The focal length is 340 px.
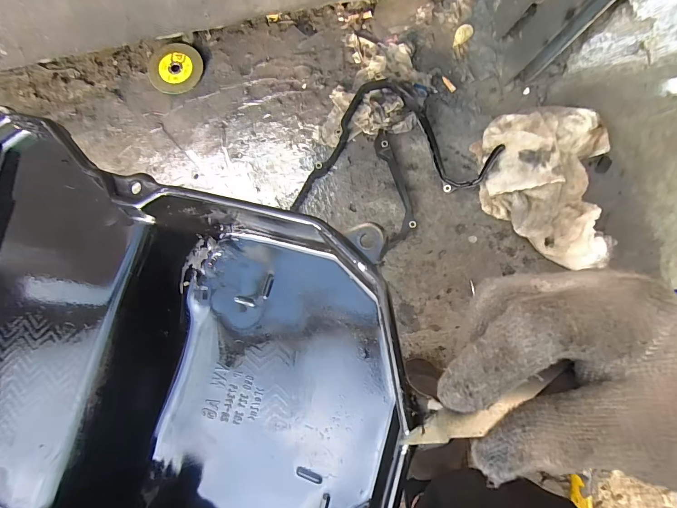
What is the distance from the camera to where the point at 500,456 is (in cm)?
12.7

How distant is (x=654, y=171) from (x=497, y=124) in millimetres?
277

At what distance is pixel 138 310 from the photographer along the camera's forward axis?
0.210m

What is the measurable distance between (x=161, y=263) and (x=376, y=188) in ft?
1.317

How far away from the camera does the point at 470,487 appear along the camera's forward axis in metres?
0.333

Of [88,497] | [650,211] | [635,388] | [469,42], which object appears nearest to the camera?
[635,388]

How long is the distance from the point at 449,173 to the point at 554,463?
478 millimetres

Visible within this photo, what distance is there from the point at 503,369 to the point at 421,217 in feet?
1.427

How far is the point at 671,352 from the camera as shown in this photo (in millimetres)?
132

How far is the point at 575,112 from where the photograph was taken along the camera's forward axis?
1.707ft

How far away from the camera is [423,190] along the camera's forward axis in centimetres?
55.2

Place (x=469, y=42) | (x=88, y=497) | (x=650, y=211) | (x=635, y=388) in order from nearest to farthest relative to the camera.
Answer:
(x=635, y=388) → (x=88, y=497) → (x=650, y=211) → (x=469, y=42)

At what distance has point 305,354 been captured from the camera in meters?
0.217

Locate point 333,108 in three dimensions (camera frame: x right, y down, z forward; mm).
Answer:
(-9, -255, 598)

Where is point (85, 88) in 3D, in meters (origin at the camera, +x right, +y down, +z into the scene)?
(-0.471, -0.307, 0.634)

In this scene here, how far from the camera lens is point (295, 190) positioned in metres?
0.571

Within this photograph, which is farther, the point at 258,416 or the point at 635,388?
the point at 258,416

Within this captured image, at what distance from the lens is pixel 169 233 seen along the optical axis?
0.218 metres

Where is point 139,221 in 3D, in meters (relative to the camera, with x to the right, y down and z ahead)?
(-0.121, -0.020, 0.207)

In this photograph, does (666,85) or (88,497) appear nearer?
(88,497)

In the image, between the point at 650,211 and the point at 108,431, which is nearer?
the point at 108,431

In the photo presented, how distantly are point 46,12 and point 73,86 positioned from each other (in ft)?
0.687

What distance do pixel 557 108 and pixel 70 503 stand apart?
695 mm
